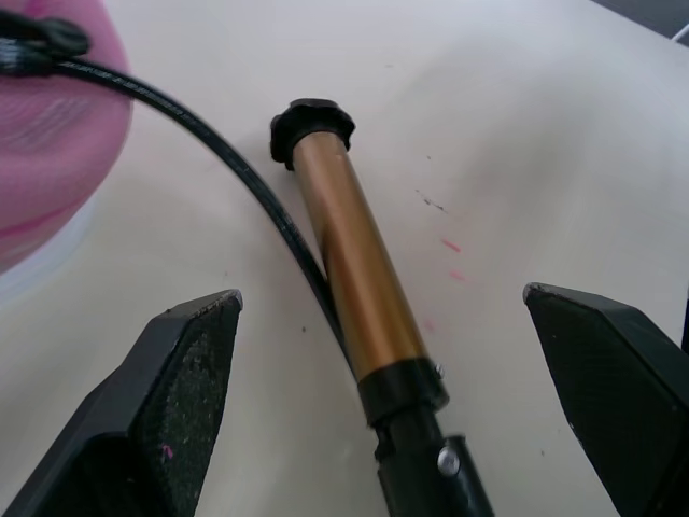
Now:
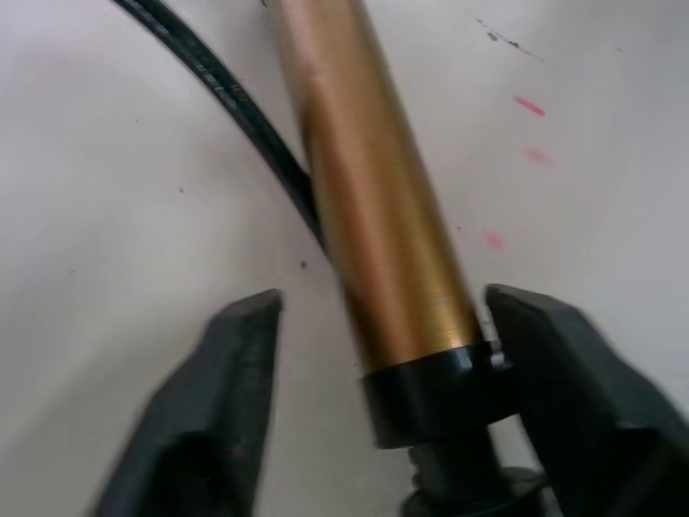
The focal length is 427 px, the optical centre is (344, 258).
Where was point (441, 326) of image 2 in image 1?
[397, 355]
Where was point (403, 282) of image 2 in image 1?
[375, 329]
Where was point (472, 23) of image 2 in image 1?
[414, 193]
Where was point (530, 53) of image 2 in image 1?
[451, 214]
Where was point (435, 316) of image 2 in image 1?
[393, 349]
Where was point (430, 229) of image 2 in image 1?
[390, 303]
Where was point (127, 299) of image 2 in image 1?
hidden
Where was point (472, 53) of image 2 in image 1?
[414, 210]
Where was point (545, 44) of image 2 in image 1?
[460, 210]
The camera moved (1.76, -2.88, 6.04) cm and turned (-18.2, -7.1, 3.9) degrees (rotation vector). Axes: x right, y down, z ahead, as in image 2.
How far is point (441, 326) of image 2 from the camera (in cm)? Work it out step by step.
Match in image 1: (397, 355)
Lens distortion: small
Without the rotation = (397, 355) rotated by (18.2, 7.1, -3.9) degrees = (453, 213)
Disparity in y = 213 − 326 = -113 px
Pixels from centre = 213 − 258 = -45 px
Depth = (focal length × move down − pixels from centre × move ahead) / disparity = (427 × (-2.88) − (-45) × 6.04) / (-113) = (-1229.76 − (-271.8)) / (-113) = -957.96 / (-113) = 8.5 cm
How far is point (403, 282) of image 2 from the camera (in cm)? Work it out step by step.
Match in image 1: (375, 329)
Lens distortion: small
Without the rotation = (375, 329) rotated by (18.2, 7.1, -3.9) degrees = (429, 188)
Disparity in y = 188 − 282 = -94 px
Pixels from centre = 188 − 258 = -70 px
Depth = (focal length × move down − pixels from centre × move ahead) / disparity = (427 × (-2.88) − (-70) × 6.04) / (-94) = (-1229.76 − (-422.8)) / (-94) = -806.96 / (-94) = 8.6 cm
